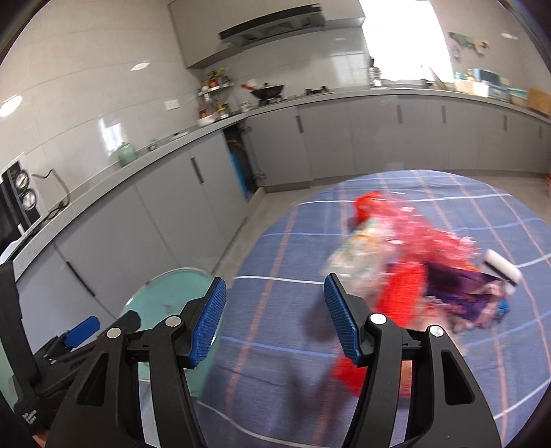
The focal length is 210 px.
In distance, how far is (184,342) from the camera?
0.065 meters

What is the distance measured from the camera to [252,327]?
210 mm

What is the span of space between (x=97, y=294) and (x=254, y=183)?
64.84 inches

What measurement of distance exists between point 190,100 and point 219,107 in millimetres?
331

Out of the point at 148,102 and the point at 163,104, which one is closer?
the point at 148,102

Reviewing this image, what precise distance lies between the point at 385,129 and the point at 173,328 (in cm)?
178.2

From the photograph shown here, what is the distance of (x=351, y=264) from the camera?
18.3 centimetres

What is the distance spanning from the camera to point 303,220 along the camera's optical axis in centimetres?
35.9

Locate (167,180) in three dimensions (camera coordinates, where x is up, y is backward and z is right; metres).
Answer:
(0.206, -0.858, -0.470)

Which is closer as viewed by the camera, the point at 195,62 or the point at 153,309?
the point at 153,309

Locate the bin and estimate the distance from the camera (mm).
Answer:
(165, 292), 369 mm

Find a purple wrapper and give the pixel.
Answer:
(454, 285)

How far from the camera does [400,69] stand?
4.564ft

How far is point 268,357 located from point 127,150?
1.387 meters

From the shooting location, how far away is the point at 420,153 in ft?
4.518

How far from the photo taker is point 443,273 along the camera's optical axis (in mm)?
135

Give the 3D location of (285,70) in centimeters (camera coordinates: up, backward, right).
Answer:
(156.7, -171.6, 12.9)

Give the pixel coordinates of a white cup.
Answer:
(499, 267)

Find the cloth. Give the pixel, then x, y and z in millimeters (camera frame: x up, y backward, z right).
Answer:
[275, 241], at (-24, -331, 5)

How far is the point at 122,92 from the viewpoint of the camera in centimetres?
100.5

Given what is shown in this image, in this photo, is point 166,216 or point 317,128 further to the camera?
point 317,128
